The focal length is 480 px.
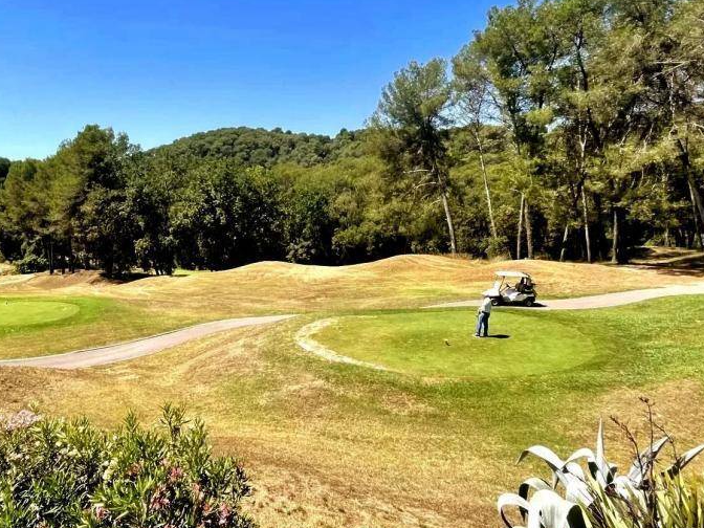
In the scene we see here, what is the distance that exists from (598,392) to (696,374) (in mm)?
3058

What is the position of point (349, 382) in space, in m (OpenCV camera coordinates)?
(-0.26, 3.33, 14.68)

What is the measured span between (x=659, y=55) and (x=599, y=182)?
8.16 metres

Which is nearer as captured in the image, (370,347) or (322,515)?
(322,515)

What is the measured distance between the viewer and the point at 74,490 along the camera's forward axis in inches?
217

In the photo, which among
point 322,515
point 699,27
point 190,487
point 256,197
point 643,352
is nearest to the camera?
point 190,487

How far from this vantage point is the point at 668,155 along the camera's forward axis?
3028 cm

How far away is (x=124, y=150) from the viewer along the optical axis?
144ft

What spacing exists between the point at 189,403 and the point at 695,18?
103 ft

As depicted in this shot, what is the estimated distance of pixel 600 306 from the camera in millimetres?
24425

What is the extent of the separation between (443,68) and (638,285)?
77.6ft

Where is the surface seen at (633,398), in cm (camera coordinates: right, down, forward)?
(661, 314, 1394)

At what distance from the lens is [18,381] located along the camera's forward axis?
1442 centimetres

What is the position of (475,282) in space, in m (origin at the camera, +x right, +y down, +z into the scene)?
(7.03, 0.87, 31.82)

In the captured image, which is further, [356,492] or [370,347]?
[370,347]

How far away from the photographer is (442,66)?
42.6 metres

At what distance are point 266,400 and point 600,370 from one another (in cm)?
932

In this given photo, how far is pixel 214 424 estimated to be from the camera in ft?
42.2

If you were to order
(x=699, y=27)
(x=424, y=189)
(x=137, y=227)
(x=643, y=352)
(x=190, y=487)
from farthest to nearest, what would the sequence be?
(x=424, y=189) → (x=137, y=227) → (x=699, y=27) → (x=643, y=352) → (x=190, y=487)

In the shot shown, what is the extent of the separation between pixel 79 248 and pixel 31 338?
2846 cm

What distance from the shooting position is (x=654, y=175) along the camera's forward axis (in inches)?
1527

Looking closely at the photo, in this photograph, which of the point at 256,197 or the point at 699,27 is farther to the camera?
the point at 256,197

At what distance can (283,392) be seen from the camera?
48.0 ft
